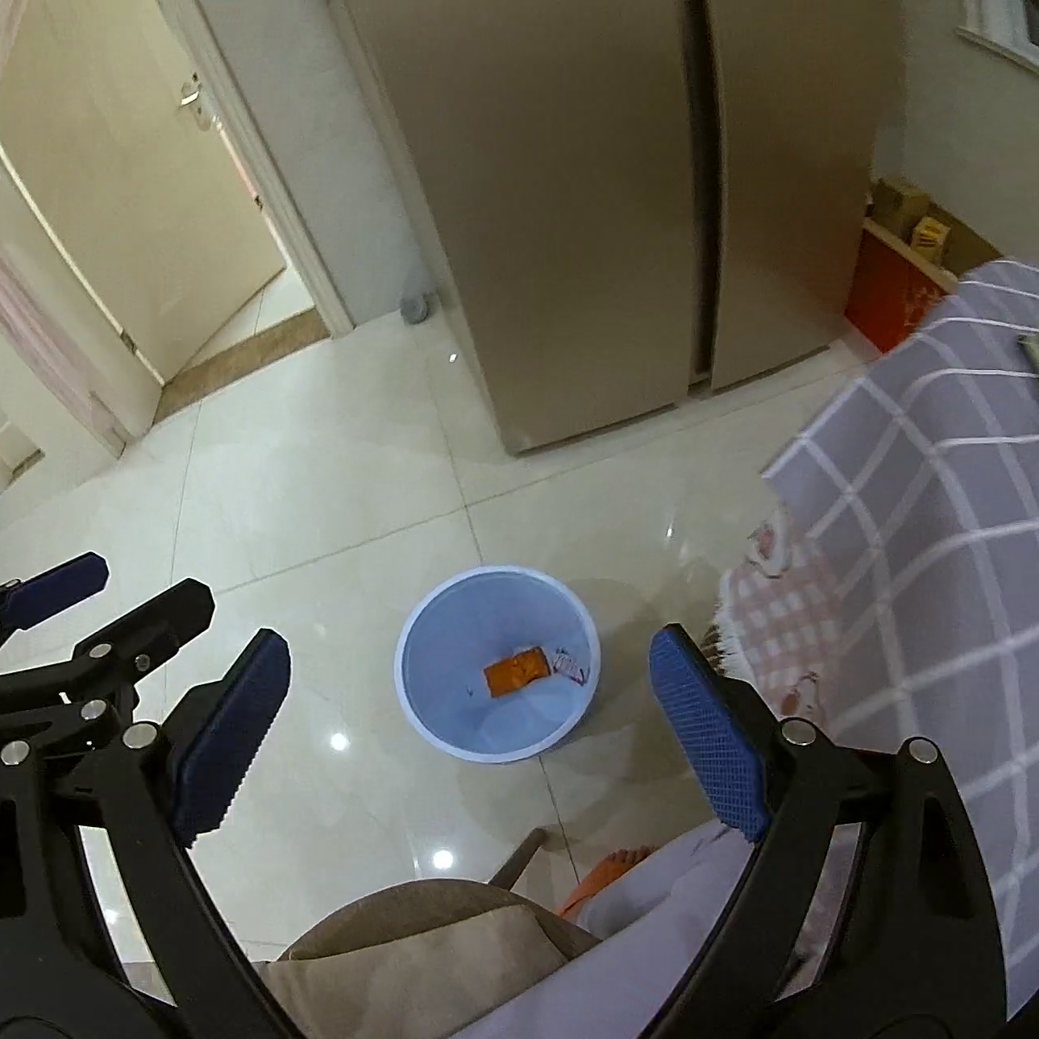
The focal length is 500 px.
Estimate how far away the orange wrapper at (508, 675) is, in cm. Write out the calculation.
Actual size ≈ 10.4 cm
Opposite edges: (487, 685), (547, 658)
Size in the image = √((547 - 487)² + (685 - 658)²) = 66 px
Depth = focal length · actual size / size in the image = 500 · 10.4 / 66 = 78.8 cm
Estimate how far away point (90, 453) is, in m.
1.445
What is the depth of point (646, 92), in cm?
47.3
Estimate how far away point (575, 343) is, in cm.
81.4
